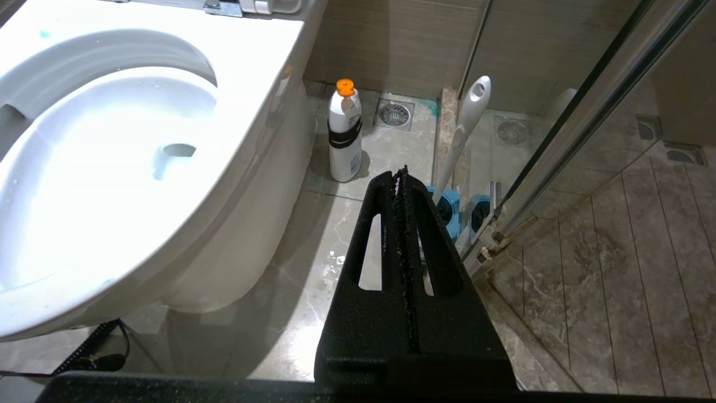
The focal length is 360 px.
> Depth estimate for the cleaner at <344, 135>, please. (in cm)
71.0 centimeters
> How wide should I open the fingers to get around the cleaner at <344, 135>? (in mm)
68 millimeters
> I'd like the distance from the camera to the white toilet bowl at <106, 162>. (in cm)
55.7 centimeters
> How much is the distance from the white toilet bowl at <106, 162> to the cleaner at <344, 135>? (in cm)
40.1 centimeters
